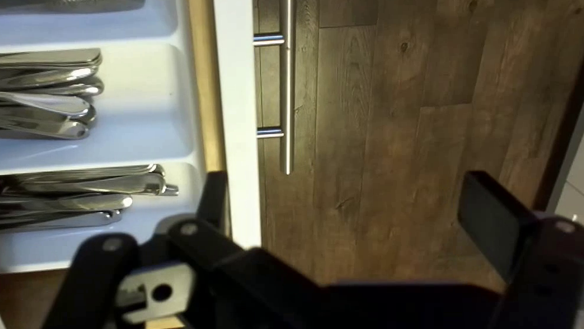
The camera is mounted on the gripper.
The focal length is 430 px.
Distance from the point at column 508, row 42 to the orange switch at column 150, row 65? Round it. No orange switch in this image
